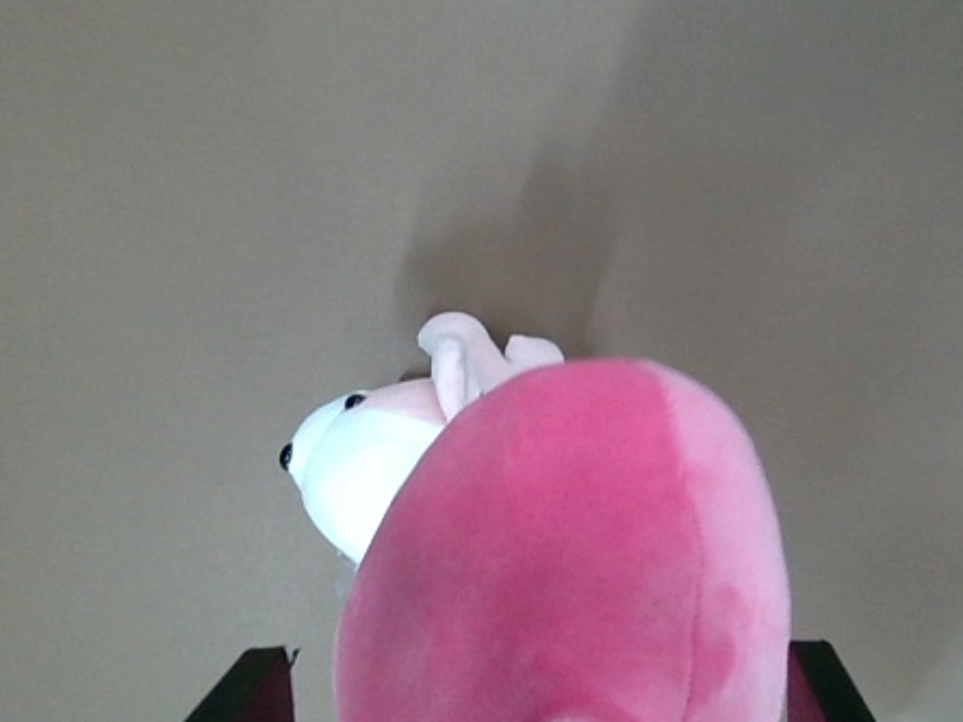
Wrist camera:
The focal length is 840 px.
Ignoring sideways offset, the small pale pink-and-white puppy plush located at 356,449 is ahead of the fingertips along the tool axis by 0.239 m.
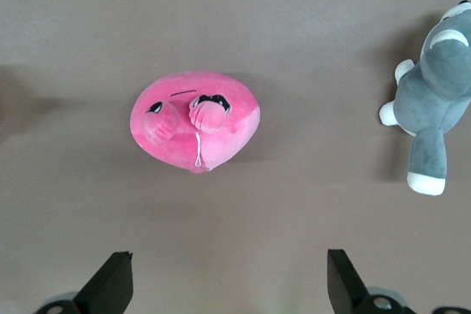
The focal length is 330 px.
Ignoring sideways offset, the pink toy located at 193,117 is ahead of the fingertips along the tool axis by 0.233 m.
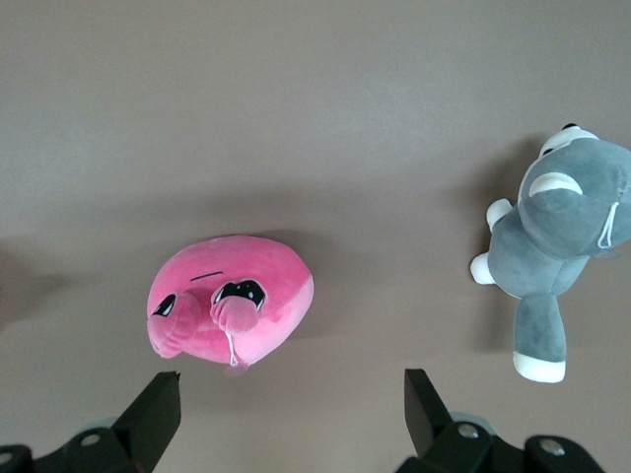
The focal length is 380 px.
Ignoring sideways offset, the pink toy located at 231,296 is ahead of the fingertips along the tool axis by 0.172 m.
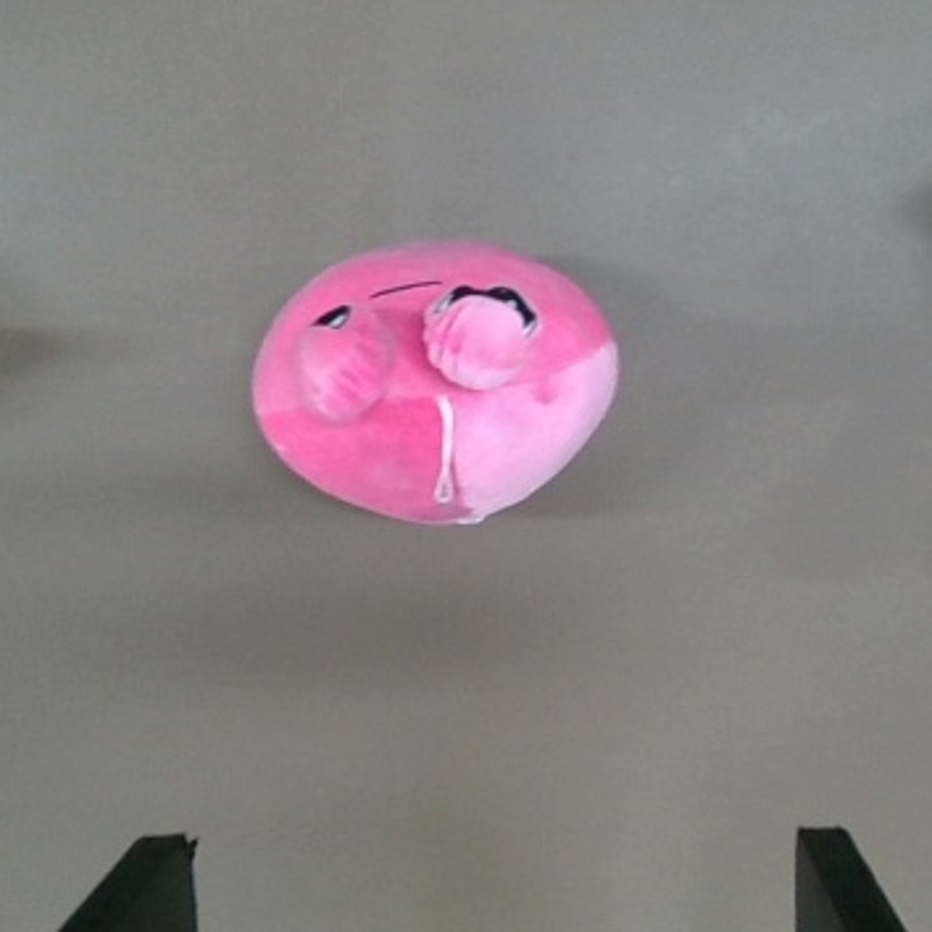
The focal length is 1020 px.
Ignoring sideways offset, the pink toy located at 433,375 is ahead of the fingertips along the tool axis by 0.316 m.
